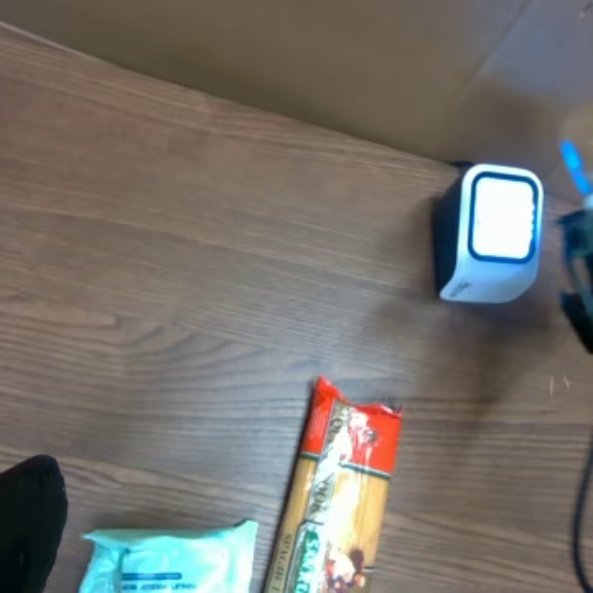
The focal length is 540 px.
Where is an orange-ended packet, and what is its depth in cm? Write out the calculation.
Pixel: (323, 559)
Opposite edges: (292, 484), (383, 507)
Size in pixels = √((383 − 292)² + (507 − 484)²) = 94 px
True size ≈ 8.1 cm
Depth = focal length × true size / size in pixels = 540 × 8.1 / 94 = 46.5 cm
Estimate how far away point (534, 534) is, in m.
0.515
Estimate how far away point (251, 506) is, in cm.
45.9
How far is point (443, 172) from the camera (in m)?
0.614
